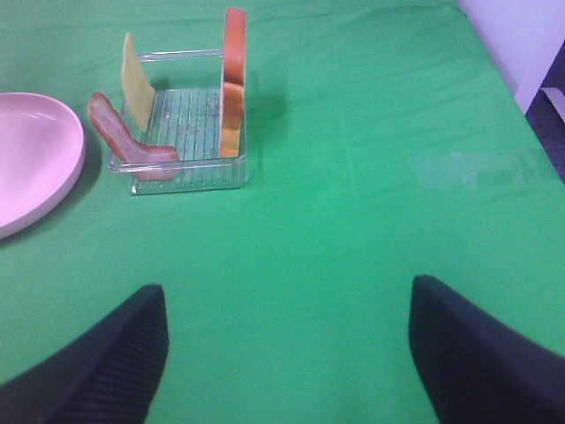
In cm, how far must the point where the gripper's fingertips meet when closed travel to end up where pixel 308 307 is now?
26.3

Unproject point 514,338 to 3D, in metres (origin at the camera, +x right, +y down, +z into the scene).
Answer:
(0.044, 0.027, 0.086)

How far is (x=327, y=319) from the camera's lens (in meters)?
0.37

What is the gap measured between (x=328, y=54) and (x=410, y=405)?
44.5 centimetres

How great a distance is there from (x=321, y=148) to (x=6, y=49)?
0.47 metres

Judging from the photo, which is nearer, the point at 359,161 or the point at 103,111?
the point at 103,111

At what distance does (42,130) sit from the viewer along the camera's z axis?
0.51m

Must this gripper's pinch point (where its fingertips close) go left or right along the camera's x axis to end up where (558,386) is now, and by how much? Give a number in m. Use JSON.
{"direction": "right", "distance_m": 0.042}

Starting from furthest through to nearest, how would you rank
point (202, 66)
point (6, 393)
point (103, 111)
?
1. point (202, 66)
2. point (103, 111)
3. point (6, 393)

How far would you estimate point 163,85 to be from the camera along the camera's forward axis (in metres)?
0.57

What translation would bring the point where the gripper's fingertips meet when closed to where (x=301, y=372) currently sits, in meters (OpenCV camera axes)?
(0.014, 0.104, 0.222)

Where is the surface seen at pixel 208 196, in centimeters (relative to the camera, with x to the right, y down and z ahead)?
(-7.6, 0.0, 45.3)

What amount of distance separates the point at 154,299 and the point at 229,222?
32.6cm

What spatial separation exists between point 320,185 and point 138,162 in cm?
18.7

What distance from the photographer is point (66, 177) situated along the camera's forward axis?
17.31 inches

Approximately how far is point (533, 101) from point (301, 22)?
34.3 centimetres

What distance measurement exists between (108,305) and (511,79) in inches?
22.60

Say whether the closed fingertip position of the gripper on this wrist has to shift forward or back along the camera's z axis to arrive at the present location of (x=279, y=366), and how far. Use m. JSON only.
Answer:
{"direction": "forward", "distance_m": 0.225}

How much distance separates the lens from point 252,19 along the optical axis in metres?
0.66

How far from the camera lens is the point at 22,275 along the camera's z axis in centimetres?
40.0

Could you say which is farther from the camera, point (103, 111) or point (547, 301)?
point (103, 111)

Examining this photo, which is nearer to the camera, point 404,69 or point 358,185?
point 358,185

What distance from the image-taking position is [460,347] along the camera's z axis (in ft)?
0.30

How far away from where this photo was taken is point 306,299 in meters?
0.38

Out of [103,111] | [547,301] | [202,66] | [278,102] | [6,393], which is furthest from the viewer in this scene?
[202,66]

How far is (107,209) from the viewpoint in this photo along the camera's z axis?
444 mm

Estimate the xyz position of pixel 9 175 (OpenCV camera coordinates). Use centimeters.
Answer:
(-28.4, -2.2, 46.4)
